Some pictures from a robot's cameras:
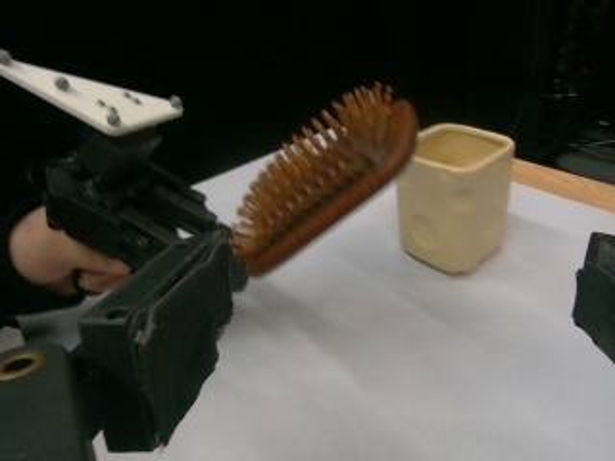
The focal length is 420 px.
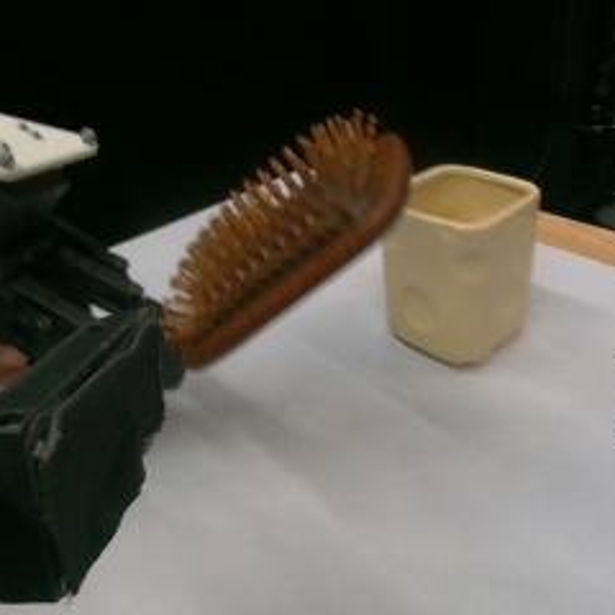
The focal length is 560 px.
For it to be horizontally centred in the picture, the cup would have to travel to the left.
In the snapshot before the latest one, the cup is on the right.
